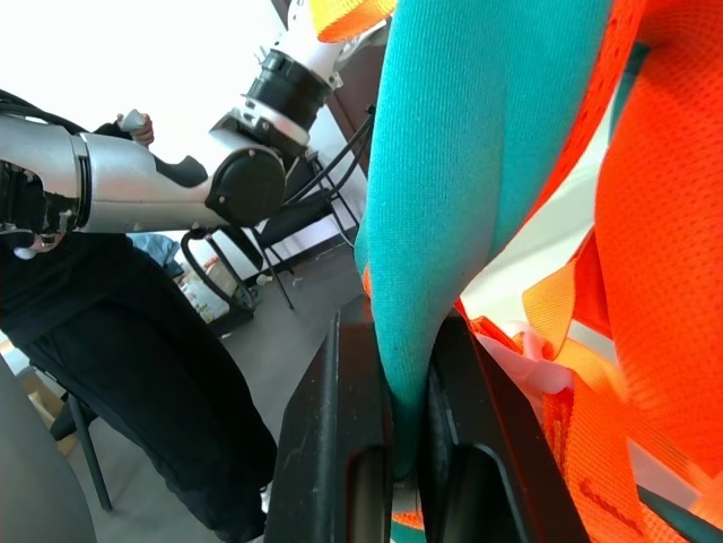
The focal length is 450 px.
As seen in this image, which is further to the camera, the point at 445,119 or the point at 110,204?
the point at 110,204

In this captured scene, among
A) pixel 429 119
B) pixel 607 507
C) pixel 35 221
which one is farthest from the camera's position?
pixel 35 221

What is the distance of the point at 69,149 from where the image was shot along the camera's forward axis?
28.3 centimetres

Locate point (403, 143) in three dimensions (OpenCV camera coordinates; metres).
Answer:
(0.007, -0.018, 0.061)

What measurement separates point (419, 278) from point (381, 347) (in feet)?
0.04

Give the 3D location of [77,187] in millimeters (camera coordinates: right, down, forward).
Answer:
(-178, -54, 283)

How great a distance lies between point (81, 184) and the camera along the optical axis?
28.5cm

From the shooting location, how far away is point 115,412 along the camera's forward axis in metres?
0.76

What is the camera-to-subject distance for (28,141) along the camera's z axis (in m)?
0.27

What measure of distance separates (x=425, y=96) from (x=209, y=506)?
3.299 ft

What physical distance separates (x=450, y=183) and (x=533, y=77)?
2.0 centimetres

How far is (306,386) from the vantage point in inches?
2.60

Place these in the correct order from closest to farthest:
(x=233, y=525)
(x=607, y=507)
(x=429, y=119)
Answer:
1. (x=429, y=119)
2. (x=607, y=507)
3. (x=233, y=525)

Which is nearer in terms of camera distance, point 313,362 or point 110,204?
point 313,362

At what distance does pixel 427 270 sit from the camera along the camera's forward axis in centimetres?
6.2

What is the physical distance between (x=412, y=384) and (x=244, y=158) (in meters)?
0.30

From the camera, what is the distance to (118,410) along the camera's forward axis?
761mm

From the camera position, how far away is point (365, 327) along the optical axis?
2.81 inches

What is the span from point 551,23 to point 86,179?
303mm

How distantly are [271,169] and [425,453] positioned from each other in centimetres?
31.4

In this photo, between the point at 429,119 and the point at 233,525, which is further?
the point at 233,525

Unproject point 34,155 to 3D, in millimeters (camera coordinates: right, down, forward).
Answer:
(-194, -70, 266)

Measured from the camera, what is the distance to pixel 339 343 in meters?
0.07
